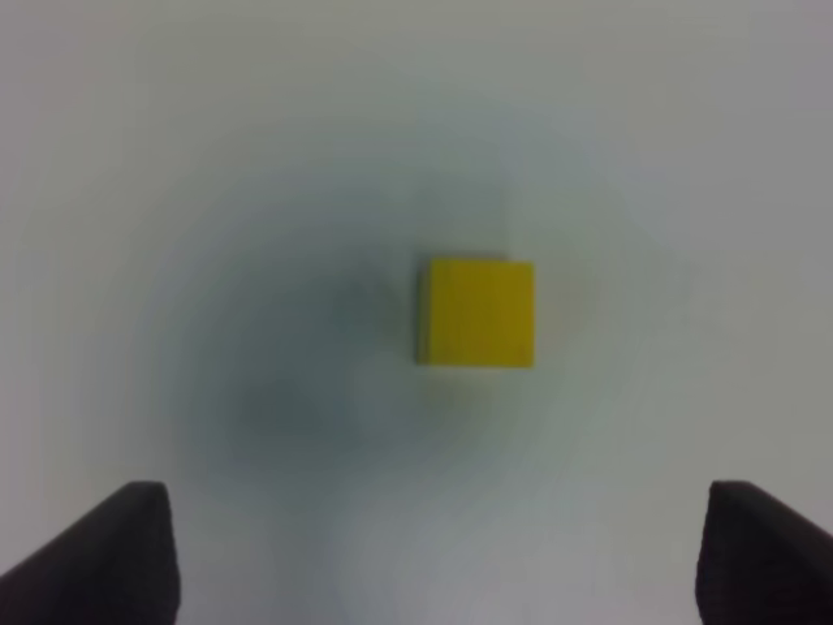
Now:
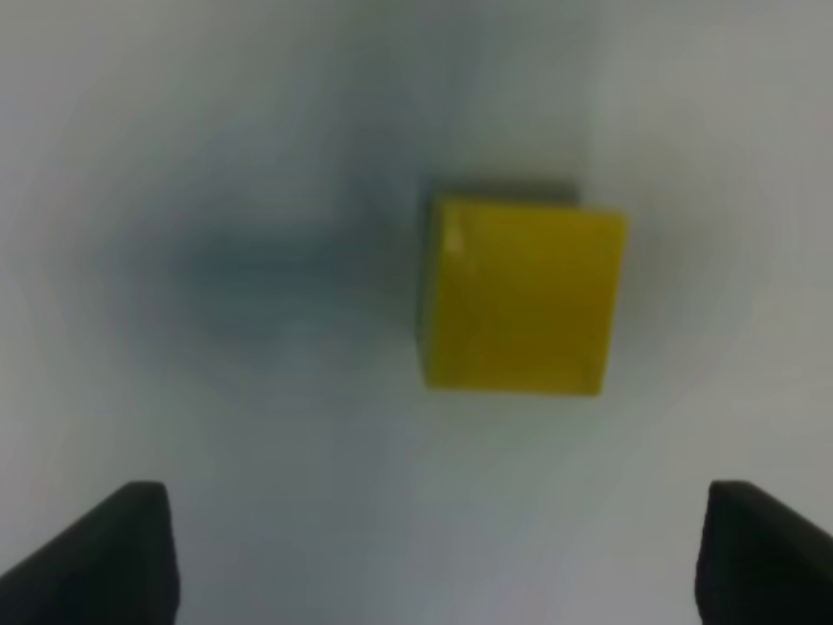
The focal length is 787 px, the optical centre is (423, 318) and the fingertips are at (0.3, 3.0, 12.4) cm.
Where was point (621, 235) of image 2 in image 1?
[532, 273]
